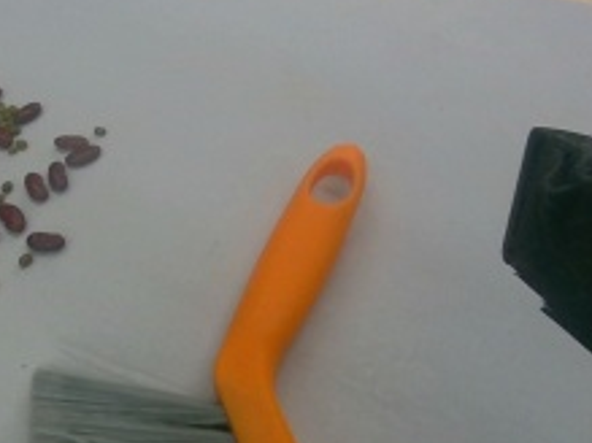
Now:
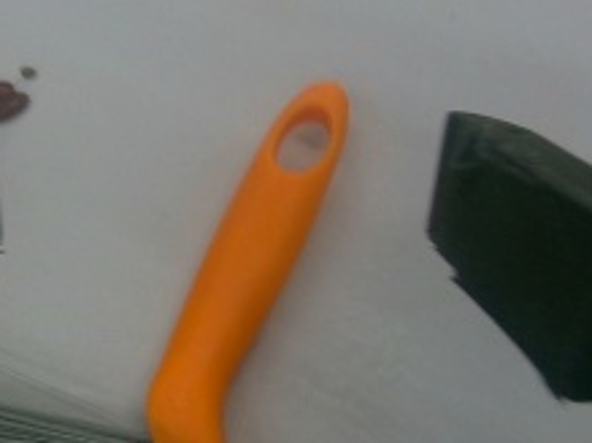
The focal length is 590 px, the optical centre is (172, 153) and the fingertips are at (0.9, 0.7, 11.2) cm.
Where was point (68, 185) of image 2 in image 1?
[134, 216]
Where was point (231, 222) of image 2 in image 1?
[276, 241]
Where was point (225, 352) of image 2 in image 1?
[276, 336]
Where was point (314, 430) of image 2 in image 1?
[349, 409]
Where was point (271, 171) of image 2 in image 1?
[308, 203]
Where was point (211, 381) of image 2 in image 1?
[266, 356]
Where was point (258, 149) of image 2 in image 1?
[295, 190]
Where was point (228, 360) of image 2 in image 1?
[278, 345]
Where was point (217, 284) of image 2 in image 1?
[267, 285]
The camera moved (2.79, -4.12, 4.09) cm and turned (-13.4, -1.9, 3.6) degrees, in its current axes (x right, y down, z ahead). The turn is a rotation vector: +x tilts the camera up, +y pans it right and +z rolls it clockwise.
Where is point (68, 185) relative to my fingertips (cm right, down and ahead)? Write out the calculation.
Match in image 1: (134, 216)
Lens distortion: small
Corrected for the turn = (134, 216) rotated by (13.4, 1.9, -3.6) degrees = (153, 79)
Disparity in y = 79 - 185 = -106 px
Pixels from centre = 79 - 153 = -74 px
Depth = (focal length * move down - pixels from centre * move ahead) / disparity = (590 * (-4.12) - (-74) * 4.09) / (-106) = (-2430.8 - (-302.66)) / (-106) = -2128.14 / (-106) = 20.1 cm
Right of the camera = (x - centre x) * depth / focal length = (68 - 172) * 20.1 / 590 = -3.5 cm
Down from the camera = (y - centre y) * depth / focal length = (185 - 153) * 20.1 / 590 = 1.1 cm
From the fingertips = (right, down, depth) - fingertips = (-3.5, 1.1, 20.1) - (0.9, 0.7, 11.2) = (-4.4, 0.4, 8.9) cm
If I closed now, would that point be between the fingertips? no
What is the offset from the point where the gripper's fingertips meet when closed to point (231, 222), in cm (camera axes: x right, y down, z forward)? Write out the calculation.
Match in image 1: (276, 241)
Lens distortion: small
Corrected for the turn = (276, 241) rotated by (13.4, 1.9, -3.6) degrees = (297, 95)
Disparity in y = 95 - 222 = -127 px
Pixels from centre = 95 - 153 = -58 px
Depth = (focal length * move down - pixels from centre * move ahead) / disparity = (590 * (-4.12) - (-58) * 4.09) / (-127) = (-2430.8 - (-237.22)) / (-127) = -2193.58 / (-127) = 17.3 cm
Right of the camera = (x - centre x) * depth / focal length = (231 - 172) * 17.3 / 590 = 1.7 cm
Down from the camera = (y - centre y) * depth / focal length = (222 - 153) * 17.3 / 590 = 2.0 cm
From the fingertips = (right, down, depth) - fingertips = (1.7, 2.0, 17.3) - (0.9, 0.7, 11.2) = (0.8, 1.3, 6.1) cm
If I closed now, would that point be between the fingertips? no
